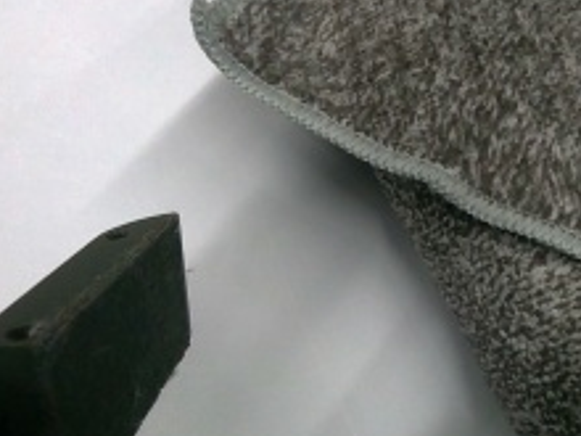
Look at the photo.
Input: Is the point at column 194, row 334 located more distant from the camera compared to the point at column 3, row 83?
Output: no
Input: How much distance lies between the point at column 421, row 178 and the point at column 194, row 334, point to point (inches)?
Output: That's roughly 2.8 in.
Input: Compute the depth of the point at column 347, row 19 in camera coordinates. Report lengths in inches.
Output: Approximately 5.7 in.
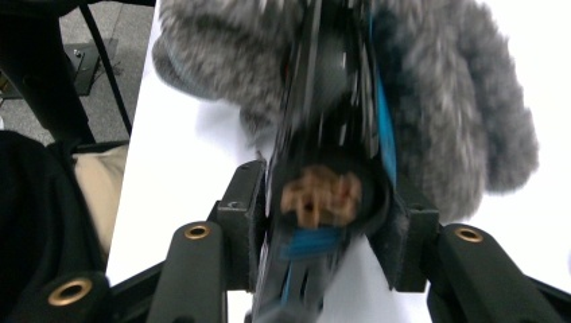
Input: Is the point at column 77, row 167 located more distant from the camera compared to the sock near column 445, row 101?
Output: yes
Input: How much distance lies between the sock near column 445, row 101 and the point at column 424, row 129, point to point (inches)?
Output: That's roughly 0.5 in.
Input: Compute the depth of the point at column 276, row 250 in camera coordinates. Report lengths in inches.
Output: Approximately 3.1 in.
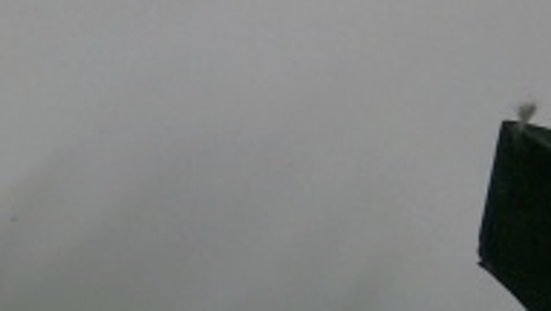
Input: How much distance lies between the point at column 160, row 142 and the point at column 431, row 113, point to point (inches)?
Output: That's roughly 3.4 in.
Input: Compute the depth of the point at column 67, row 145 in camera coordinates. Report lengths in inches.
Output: Approximately 6.9 in.
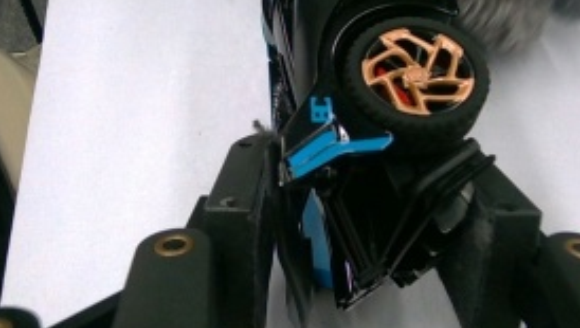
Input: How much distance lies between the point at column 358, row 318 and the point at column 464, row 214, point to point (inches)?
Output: That's roughly 2.2 in.
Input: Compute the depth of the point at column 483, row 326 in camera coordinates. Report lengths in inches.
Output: Approximately 2.7 in.
